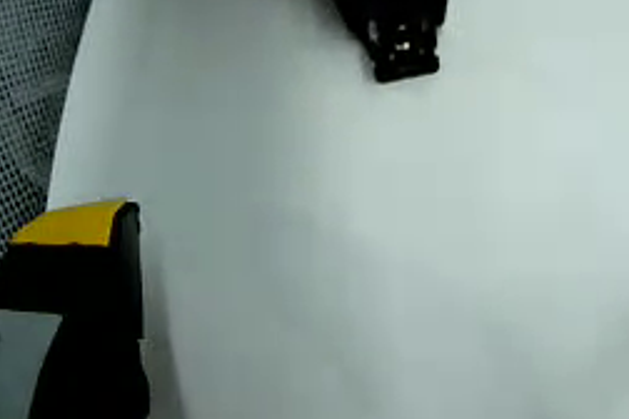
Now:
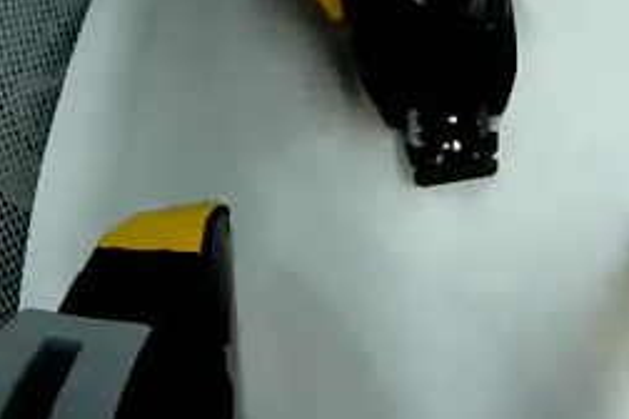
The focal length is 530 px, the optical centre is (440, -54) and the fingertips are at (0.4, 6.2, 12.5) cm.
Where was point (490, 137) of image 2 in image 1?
[430, 35]
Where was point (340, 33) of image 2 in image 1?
out of view
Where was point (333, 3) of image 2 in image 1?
out of view
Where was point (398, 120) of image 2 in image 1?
[360, 30]
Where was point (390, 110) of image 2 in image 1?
[354, 22]
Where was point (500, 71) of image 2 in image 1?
out of view
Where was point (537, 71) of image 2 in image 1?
out of view
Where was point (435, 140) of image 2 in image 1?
[389, 42]
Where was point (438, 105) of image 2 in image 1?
[390, 17]
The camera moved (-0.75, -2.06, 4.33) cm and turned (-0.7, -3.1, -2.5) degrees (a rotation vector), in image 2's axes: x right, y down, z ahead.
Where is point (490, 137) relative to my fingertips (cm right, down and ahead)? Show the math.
Same point in image 1: (430, 35)
Lens distortion: too large to triangulate
Depth by eye ≈ 14.0 cm
Right of the camera ≈ 1.4 cm
Down from the camera ≈ 5.3 cm
From the fingertips = (right, down, depth) - fingertips = (1.4, 5.3, 14.0) - (0.4, 6.2, 12.5) = (1.0, -0.9, 1.5) cm
Would the fingertips close on that exact spot? maybe
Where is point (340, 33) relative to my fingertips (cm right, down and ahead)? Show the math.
Same point in image 1: out of view, so can't triangulate
Depth by eye ≈ 18.9 cm
Right of the camera = (x - centre x) · depth / focal length = (340 - 440) · 18.9 / 530 = -3.6 cm
Down from the camera = (y - centre y) · depth / focal length = (33 - (-54)) · 18.9 / 530 = 3.1 cm
From the fingertips = (right, down, depth) - fingertips = (-3.6, 3.1, 18.9) - (0.4, 6.2, 12.5) = (-4.0, -3.1, 6.4) cm
Would the fingertips close on that exact spot? no
